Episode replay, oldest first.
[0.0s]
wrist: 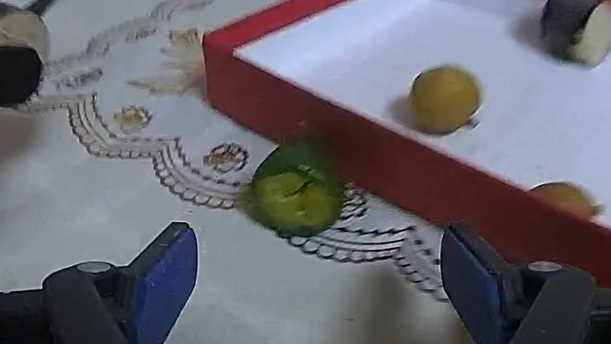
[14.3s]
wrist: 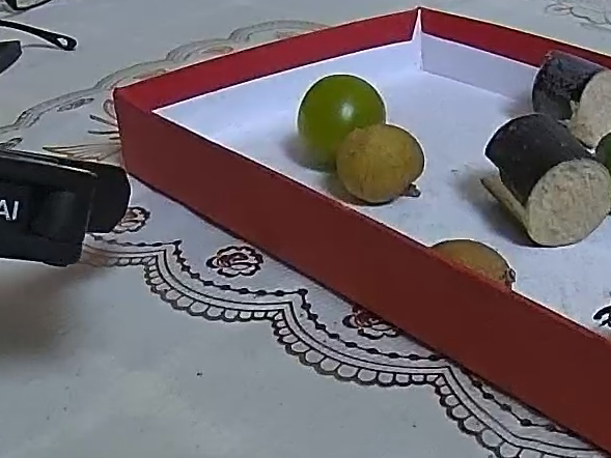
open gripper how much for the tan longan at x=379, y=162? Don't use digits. Thirty millimetres
